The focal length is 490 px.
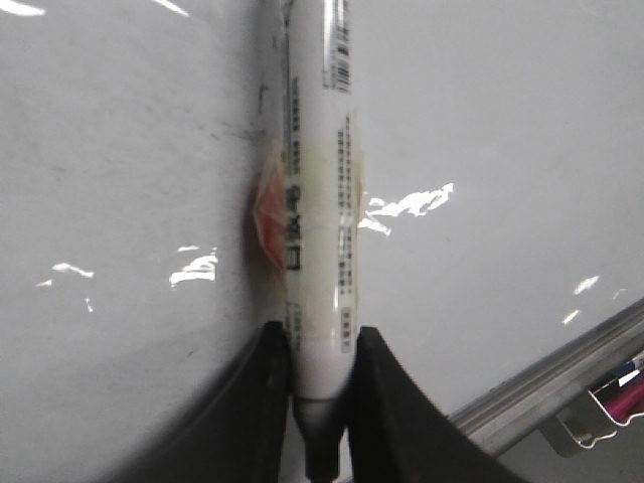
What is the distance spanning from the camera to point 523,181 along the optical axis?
191mm

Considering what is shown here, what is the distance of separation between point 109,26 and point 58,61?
1.4cm

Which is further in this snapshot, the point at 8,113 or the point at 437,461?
the point at 8,113

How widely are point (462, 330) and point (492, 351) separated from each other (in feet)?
0.06

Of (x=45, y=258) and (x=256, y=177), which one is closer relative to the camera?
(x=45, y=258)

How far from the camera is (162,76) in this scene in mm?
118

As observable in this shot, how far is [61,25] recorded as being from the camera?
10.7 centimetres

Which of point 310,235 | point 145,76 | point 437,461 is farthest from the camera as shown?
point 145,76

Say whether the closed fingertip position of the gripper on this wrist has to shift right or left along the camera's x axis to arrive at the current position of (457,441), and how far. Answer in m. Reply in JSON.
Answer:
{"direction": "right", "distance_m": 0.020}

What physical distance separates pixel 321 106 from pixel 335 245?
27 millimetres

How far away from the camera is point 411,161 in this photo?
160 millimetres

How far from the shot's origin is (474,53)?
0.18m

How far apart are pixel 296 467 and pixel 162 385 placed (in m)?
0.04

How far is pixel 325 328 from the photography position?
0.10 m

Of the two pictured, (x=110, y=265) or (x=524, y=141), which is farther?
(x=524, y=141)

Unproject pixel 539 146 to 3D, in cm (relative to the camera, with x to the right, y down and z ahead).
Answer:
(8.5, -3.0, 19.6)

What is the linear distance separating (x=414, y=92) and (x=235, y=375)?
11.1 centimetres

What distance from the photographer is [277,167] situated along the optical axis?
0.363 ft

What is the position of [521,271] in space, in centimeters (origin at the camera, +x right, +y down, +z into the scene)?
(7.5, 1.9, 18.9)

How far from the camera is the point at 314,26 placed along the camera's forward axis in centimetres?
9.5

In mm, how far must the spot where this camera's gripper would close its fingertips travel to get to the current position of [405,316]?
50

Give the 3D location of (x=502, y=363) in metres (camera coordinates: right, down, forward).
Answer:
(0.065, 0.052, 0.182)

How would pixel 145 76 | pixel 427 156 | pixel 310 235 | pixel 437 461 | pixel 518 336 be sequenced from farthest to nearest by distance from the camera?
pixel 518 336, pixel 427 156, pixel 145 76, pixel 310 235, pixel 437 461

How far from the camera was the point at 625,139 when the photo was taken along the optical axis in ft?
0.76

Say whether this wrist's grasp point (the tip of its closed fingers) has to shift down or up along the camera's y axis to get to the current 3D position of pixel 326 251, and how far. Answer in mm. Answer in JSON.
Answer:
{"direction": "up", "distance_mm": 27}

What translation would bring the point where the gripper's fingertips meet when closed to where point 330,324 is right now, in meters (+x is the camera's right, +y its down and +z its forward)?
(0.002, -0.013, -0.020)

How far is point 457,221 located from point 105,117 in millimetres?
115
